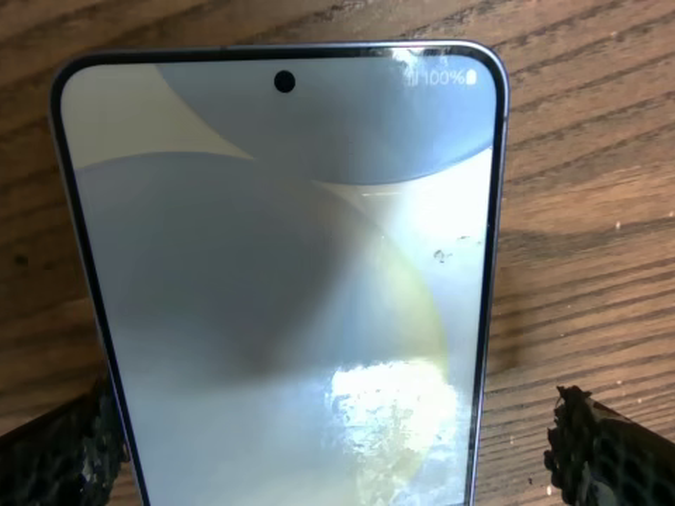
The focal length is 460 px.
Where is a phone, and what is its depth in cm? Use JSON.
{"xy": [281, 169], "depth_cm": 8.0}
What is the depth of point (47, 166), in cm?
8.2
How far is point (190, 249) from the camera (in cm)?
8.3
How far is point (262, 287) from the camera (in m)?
0.087
